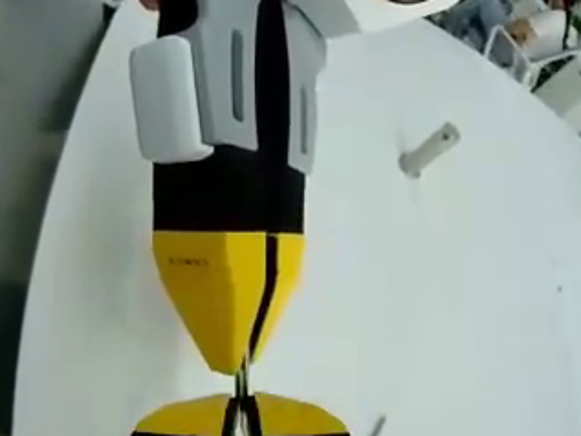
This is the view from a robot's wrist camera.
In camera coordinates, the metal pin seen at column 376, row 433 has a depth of 23.2 centimetres.
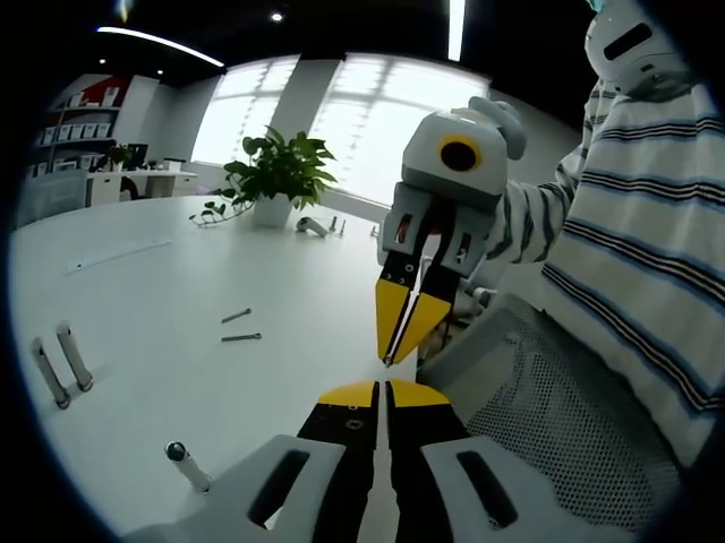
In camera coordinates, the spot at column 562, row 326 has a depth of 17.0 centimetres.
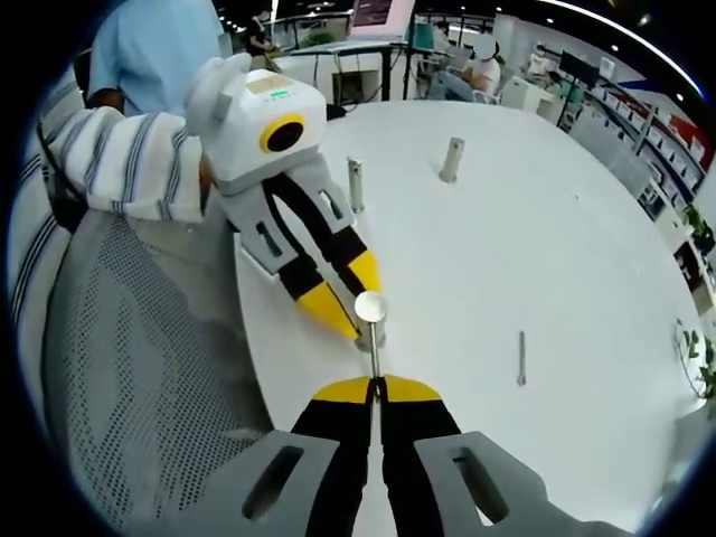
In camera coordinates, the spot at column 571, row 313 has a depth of 19.5 centimetres.
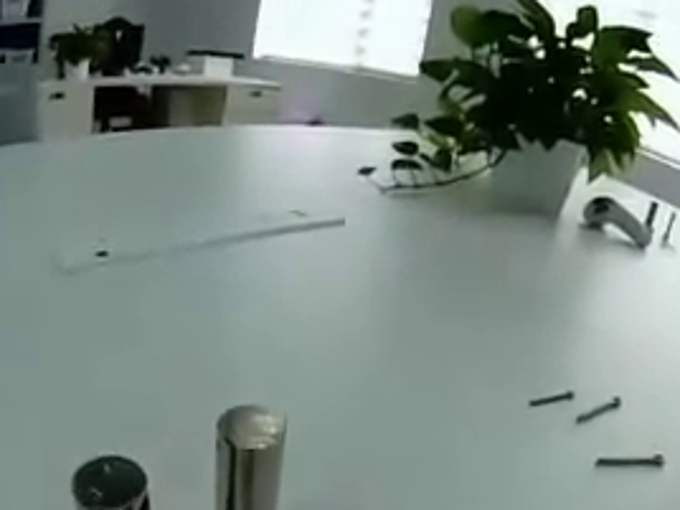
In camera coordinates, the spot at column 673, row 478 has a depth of 24.6 centimetres.
